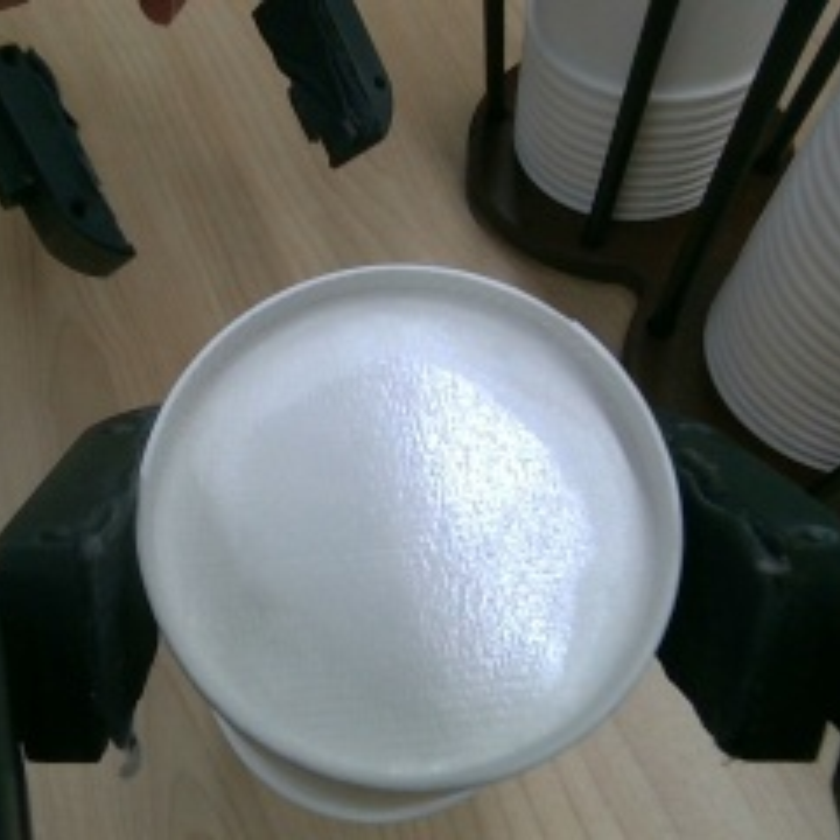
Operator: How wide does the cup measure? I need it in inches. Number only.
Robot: 2.1
